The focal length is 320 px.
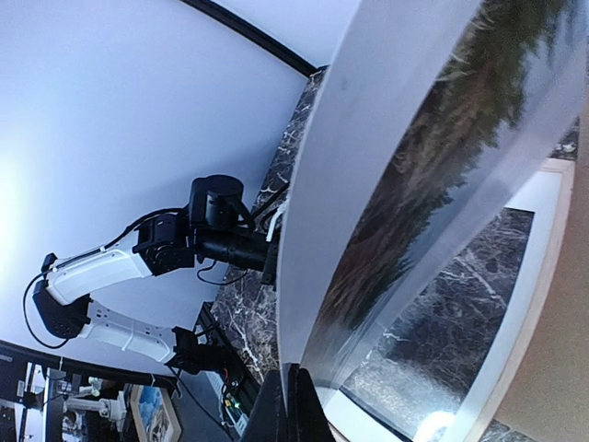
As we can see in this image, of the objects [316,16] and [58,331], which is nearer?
[58,331]

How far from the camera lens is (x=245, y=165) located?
2.658 feet

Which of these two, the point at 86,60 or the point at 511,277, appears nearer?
the point at 511,277

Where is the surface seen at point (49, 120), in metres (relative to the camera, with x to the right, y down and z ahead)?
(-0.530, -0.227, 0.542)

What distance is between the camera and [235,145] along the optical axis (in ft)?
2.58

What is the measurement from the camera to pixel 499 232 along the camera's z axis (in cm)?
31.0

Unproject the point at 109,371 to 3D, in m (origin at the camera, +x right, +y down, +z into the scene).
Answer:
(-0.504, 0.425, 0.730)

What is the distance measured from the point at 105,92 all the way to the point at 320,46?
52.2 centimetres

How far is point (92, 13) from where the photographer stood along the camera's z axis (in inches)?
20.63

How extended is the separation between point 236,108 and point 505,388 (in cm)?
78.6

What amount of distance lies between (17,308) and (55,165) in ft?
1.24

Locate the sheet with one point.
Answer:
(317, 247)

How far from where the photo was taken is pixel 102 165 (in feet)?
2.08

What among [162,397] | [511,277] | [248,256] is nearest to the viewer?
[511,277]

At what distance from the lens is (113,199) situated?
66.6cm

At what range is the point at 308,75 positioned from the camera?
81.2cm

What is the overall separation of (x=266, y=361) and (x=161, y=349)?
20.8cm

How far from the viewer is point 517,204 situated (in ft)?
0.98
